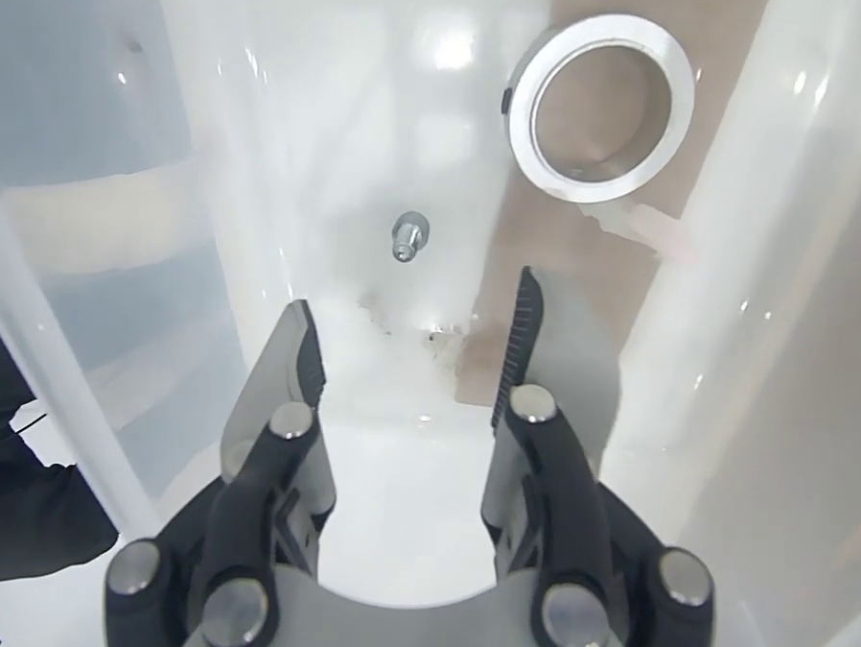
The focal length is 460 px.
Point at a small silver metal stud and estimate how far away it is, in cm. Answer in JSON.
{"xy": [409, 235], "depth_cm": 16.0}
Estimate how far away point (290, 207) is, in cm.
15.8
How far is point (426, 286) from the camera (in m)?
0.173
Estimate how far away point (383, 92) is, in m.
0.137
